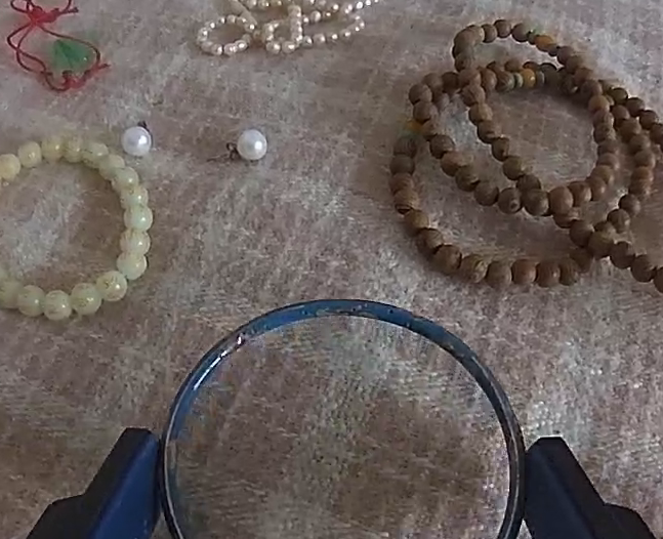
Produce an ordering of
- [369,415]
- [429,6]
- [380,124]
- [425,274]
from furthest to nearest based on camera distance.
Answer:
[429,6], [380,124], [425,274], [369,415]

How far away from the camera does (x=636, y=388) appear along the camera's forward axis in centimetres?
13.6

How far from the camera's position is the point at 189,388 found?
0.129m

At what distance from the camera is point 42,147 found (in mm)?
174

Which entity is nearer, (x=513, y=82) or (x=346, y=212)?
(x=346, y=212)

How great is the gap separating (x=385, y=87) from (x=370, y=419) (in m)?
0.108

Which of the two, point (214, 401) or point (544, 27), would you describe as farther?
point (544, 27)

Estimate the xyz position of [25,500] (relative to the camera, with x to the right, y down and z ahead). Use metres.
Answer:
(-0.067, 0.050, 0.119)

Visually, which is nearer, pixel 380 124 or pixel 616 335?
pixel 616 335

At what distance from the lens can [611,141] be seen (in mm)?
167

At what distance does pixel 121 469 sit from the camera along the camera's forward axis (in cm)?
10.1

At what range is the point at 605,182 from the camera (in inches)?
6.20

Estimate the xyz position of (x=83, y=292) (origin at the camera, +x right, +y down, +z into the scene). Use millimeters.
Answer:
(-60, 6, 144)

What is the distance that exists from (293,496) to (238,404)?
0.079ft

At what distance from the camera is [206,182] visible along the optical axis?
16.9 cm

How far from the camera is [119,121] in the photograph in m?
0.185

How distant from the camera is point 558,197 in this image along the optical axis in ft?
0.512

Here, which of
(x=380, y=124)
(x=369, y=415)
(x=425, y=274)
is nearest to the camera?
(x=369, y=415)

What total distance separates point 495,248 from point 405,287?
2.7 centimetres

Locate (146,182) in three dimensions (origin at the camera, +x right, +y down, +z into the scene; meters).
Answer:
(-0.052, -0.024, 0.170)

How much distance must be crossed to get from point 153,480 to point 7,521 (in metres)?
0.039

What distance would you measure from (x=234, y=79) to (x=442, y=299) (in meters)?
0.101

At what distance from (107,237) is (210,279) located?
3.3cm
